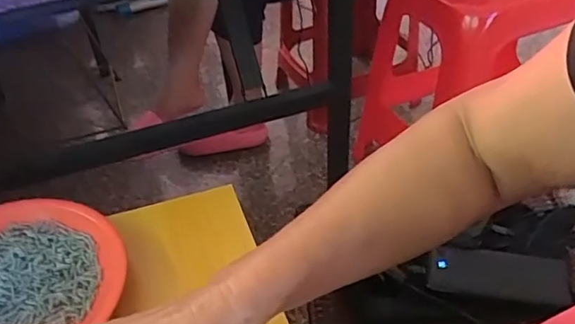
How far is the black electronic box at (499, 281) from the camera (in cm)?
62.4
